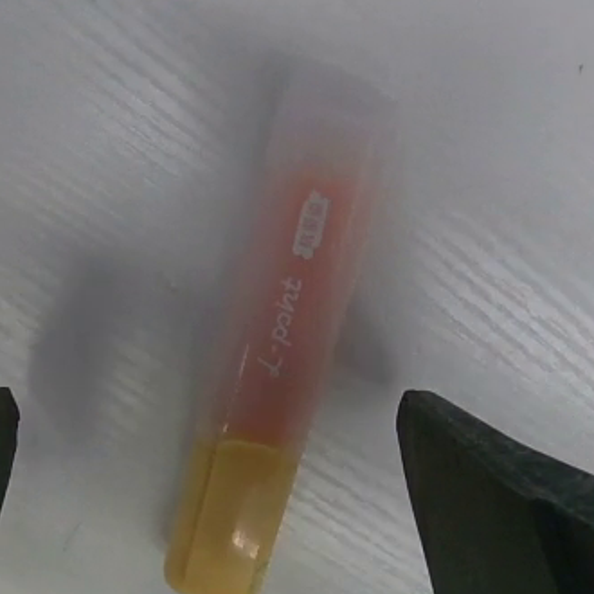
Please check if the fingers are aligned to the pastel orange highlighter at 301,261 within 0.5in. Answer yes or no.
no
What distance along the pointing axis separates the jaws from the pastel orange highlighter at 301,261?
Something like 18mm.
